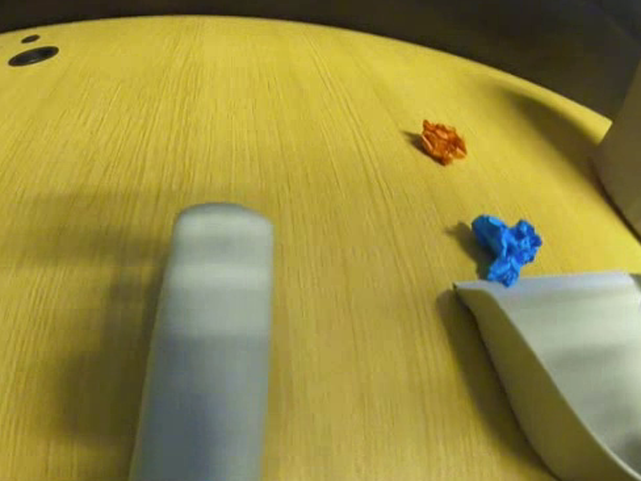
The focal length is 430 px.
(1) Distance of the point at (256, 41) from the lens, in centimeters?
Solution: 39.7 centimeters
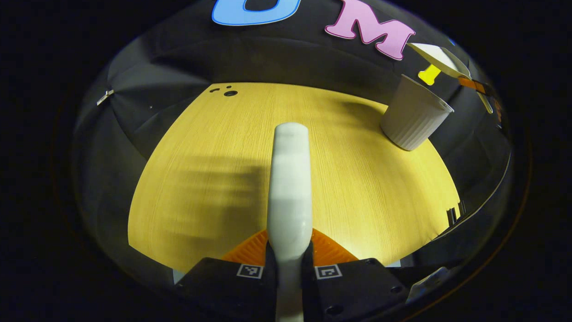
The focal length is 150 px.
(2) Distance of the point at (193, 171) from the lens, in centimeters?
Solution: 27.4 centimeters
